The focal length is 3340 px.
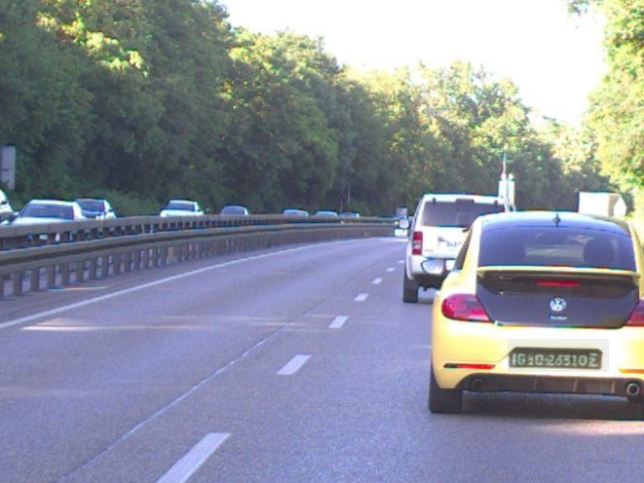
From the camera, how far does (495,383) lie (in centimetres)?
2251

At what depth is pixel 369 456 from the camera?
762 inches

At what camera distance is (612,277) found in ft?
74.1

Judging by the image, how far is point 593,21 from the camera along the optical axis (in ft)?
247

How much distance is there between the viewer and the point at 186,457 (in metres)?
18.9

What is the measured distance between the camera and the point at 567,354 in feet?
73.2

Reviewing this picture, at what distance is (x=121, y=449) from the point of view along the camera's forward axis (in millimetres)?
19652

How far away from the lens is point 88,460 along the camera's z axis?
18.8 m

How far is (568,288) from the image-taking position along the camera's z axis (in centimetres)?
2251
